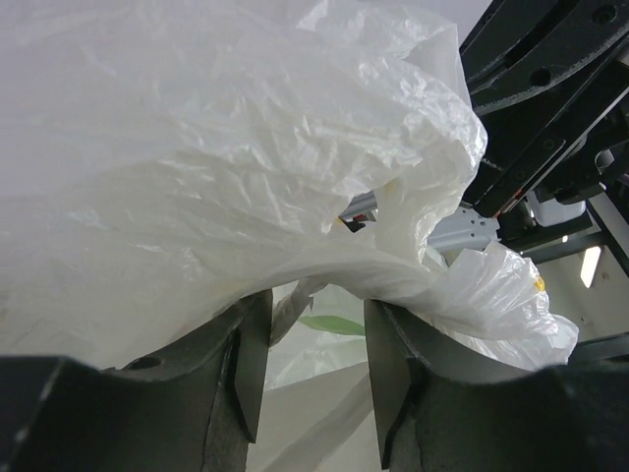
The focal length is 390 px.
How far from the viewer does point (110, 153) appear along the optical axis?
0.093m

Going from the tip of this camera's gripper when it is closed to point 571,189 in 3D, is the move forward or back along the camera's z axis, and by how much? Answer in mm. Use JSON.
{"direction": "forward", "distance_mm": 146}

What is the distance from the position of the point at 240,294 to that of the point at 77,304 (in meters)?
0.045

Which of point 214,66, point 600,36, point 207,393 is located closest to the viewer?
point 207,393

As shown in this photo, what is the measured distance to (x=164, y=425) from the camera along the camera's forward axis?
0.055 metres

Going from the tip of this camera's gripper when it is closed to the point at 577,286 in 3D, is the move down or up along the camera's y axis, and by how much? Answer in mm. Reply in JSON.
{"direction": "down", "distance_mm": 470}

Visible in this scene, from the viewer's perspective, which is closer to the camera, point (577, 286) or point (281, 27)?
point (281, 27)

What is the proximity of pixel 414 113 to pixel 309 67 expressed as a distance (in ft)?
0.103

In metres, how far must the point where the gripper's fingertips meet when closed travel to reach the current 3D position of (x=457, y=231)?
0.408

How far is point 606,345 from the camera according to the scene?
3.301 metres

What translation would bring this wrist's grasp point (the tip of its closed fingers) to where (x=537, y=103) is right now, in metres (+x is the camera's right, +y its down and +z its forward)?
(0.100, -0.079, 0.024)

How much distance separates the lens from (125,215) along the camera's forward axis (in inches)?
3.91

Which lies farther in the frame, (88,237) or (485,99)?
(485,99)

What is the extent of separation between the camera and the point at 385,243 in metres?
0.118

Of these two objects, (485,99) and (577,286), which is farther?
(577,286)

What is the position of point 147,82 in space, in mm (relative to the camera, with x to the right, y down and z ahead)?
(-42, -38, 94)

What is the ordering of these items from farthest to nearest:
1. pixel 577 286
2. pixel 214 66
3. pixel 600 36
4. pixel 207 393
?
1. pixel 577 286
2. pixel 600 36
3. pixel 214 66
4. pixel 207 393

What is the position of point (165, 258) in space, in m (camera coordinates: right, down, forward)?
(-0.042, 0.006, 0.105)

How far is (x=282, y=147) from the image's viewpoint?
0.098m

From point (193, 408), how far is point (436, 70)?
115 mm

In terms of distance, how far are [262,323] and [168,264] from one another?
0.037 meters

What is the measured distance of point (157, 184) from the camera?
3.80 inches

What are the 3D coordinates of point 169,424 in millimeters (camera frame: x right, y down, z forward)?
(-22, 27, 56)

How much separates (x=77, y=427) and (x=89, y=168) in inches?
2.91

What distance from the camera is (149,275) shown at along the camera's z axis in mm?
105

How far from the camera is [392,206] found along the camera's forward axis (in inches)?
4.62
